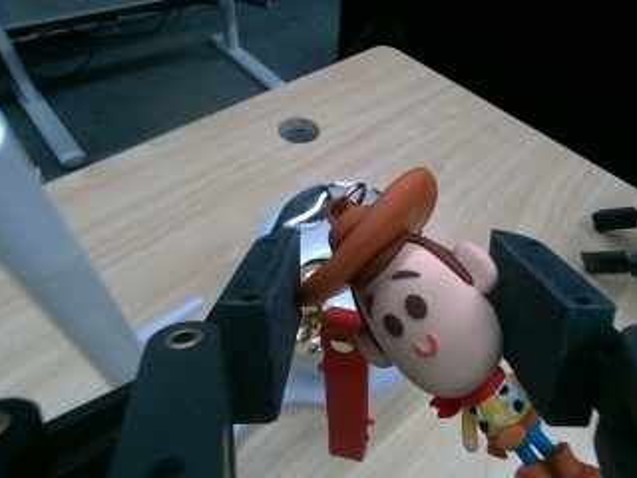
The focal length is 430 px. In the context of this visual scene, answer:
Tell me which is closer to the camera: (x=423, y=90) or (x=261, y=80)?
(x=423, y=90)

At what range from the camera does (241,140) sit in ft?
1.642

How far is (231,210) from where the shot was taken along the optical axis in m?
0.435

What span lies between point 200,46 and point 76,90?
51.2 cm

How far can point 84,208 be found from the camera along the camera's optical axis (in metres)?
0.426

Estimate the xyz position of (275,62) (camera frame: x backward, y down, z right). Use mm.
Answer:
(-1794, -724, -172)

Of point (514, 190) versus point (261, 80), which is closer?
point (514, 190)

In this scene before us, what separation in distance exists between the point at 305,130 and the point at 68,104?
1352 mm

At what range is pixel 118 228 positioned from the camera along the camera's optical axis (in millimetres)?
414

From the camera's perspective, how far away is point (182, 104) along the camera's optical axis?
5.185 ft

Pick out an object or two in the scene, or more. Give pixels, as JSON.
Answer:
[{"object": "red strap", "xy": [347, 393]}, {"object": "metal ring", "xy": [347, 196]}, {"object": "post", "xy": [20, 230]}]

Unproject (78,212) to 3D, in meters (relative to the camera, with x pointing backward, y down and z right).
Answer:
(-0.424, -0.025, -0.224)

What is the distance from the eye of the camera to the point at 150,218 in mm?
424

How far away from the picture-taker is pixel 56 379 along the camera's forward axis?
0.325 meters

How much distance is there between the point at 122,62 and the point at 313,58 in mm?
745

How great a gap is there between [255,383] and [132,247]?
14.20 inches

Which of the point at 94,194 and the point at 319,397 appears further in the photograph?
the point at 94,194

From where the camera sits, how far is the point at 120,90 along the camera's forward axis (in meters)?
1.605
